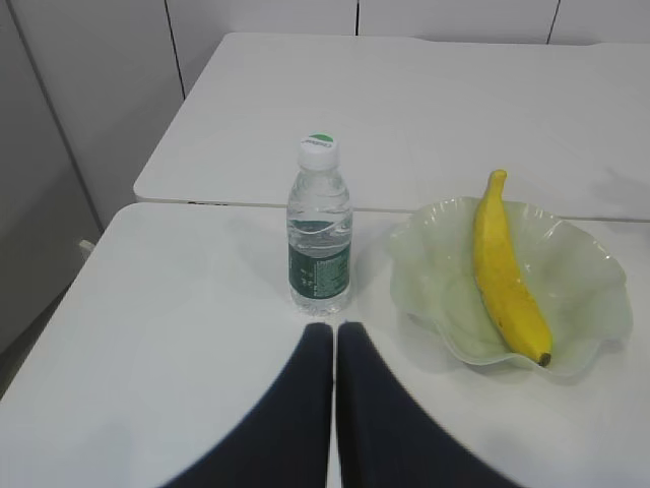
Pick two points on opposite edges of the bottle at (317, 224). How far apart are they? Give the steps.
Actual size ≈ 5.5 cm
Opposite edges: (286, 224), (351, 224)
Size in pixels = 351 − 286 = 65 px
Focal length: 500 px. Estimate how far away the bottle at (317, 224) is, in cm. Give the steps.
Distance = focal length × actual size / size in pixels = 500 × 5.5 / 65 = 42.3 cm
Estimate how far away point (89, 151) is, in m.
1.310
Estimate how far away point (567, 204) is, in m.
0.622
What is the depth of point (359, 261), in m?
0.536
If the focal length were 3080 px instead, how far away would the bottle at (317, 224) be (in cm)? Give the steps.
Distance = focal length × actual size / size in pixels = 3080 × 5.5 / 65 = 260.6 cm
